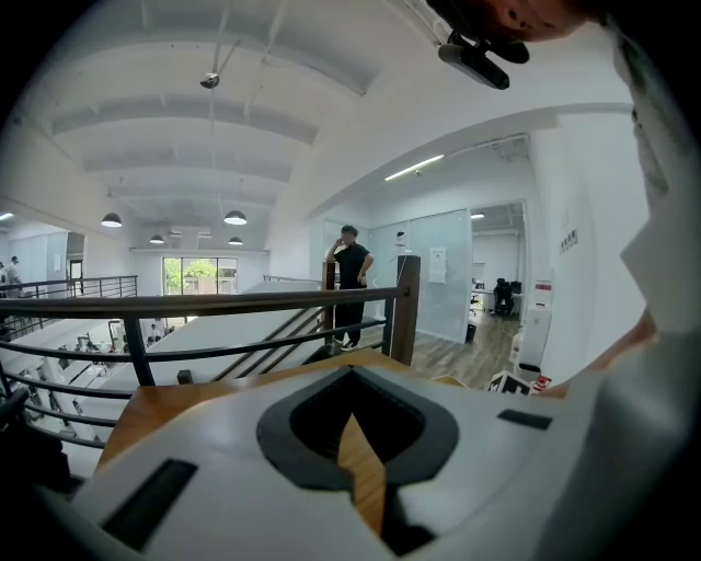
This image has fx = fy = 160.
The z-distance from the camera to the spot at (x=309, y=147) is nine feet.
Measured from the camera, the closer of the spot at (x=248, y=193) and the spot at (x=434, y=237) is the spot at (x=434, y=237).
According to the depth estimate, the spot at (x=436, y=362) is seven feet from the camera.
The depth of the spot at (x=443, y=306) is ten feet.
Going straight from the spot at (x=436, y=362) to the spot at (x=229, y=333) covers nine feet.
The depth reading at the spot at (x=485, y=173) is seven feet.
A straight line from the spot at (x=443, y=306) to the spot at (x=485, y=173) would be eight feet long.
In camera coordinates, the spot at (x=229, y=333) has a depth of six feet.
